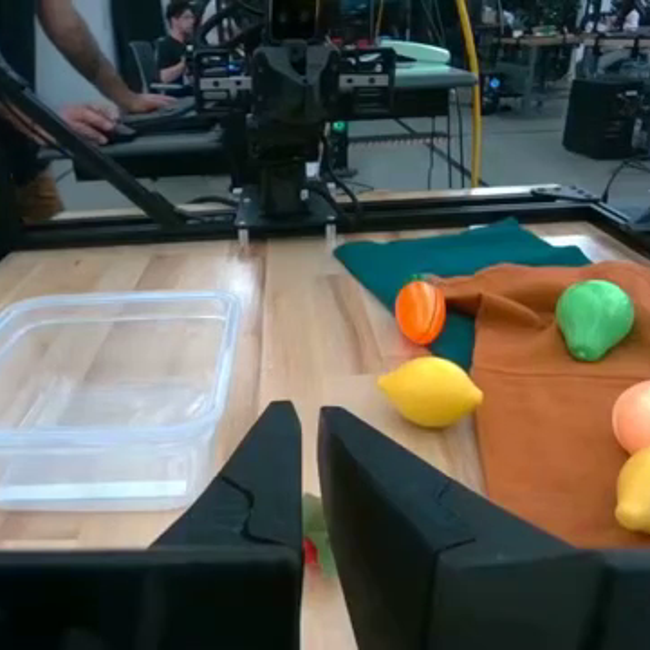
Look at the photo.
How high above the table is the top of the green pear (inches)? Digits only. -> 1.9
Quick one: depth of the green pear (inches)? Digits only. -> 16.3
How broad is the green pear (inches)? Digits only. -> 2.2
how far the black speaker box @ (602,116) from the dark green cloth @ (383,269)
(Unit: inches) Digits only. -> 159.7
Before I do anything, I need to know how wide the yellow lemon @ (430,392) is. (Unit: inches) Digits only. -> 1.8
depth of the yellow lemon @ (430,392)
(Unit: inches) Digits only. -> 13.7
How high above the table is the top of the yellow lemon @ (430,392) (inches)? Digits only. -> 1.6
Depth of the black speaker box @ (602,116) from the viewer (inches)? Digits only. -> 147.7
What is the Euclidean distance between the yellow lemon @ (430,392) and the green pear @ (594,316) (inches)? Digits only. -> 6.3
